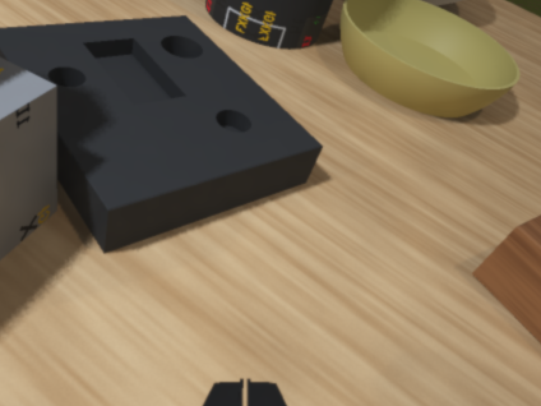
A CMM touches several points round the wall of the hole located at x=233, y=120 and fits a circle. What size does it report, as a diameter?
Roughly 0.6 in.
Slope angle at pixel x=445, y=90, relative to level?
Roughly 77°.
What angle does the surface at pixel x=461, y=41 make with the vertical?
Roughly 21°.
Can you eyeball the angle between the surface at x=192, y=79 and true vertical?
Roughly 90°.
